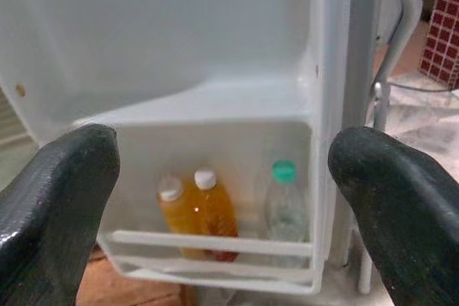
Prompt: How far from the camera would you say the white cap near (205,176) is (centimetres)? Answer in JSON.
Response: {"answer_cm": 52.2}

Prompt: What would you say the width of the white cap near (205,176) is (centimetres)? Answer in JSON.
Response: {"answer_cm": 3.2}

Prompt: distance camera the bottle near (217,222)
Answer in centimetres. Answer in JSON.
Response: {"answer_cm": 56.0}

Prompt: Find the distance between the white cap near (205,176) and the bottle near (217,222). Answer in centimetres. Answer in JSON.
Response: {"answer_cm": 9.1}

